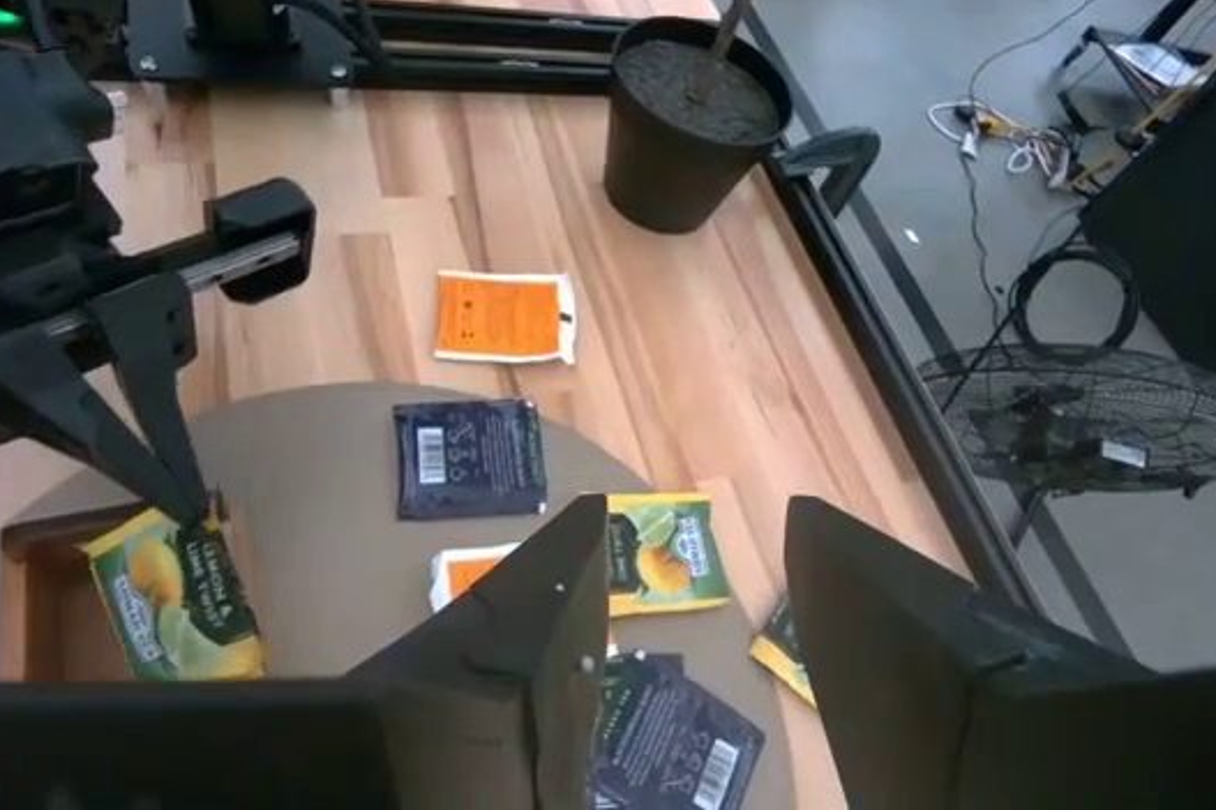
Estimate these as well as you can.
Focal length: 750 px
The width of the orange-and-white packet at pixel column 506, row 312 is eight centimetres.
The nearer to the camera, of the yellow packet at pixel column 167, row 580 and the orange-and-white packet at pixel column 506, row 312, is the yellow packet.
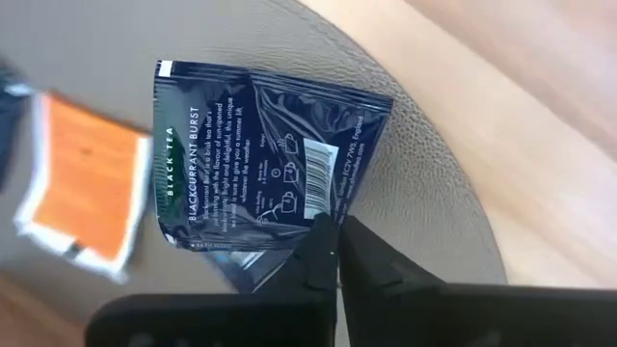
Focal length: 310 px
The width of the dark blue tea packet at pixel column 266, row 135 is seven centimetres.
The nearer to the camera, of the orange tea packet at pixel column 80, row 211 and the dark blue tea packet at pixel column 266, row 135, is the dark blue tea packet.
